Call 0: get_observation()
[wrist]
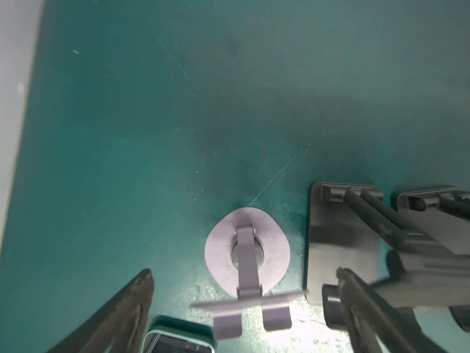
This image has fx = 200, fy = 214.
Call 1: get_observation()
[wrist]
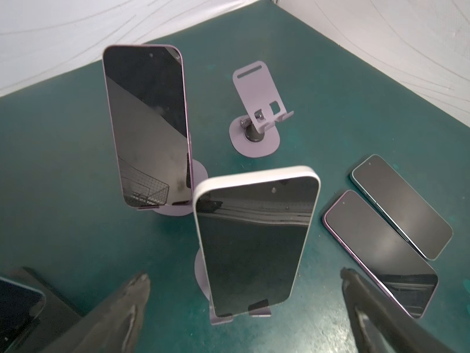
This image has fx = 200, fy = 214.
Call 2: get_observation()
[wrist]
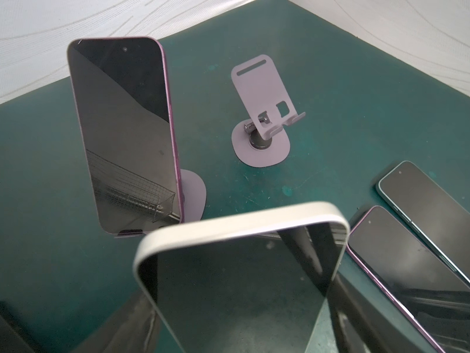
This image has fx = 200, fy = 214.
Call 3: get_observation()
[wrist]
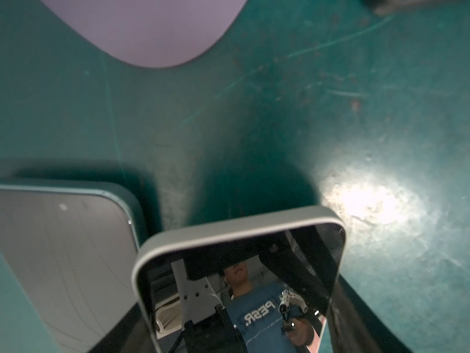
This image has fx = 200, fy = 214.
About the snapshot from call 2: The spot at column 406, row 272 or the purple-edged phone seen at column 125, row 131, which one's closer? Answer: The purple-edged phone seen at column 125, row 131
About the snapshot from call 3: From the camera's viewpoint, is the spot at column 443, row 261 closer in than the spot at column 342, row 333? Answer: No
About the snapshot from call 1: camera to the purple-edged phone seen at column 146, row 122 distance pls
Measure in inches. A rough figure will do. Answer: 8 inches
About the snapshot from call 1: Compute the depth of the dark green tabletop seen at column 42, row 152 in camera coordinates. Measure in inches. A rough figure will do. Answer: 11 inches
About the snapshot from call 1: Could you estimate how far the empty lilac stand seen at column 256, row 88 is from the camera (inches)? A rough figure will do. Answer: 10 inches
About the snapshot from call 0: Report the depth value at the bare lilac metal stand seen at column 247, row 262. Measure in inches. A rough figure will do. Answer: 7 inches
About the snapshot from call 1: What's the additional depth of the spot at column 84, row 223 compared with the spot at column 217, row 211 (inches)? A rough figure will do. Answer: 6 inches
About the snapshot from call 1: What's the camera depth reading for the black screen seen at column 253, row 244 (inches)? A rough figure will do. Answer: 5 inches
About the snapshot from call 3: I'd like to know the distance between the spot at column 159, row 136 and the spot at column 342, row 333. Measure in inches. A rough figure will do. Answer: 4 inches
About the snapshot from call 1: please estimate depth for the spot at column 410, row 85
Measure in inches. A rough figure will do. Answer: 17 inches
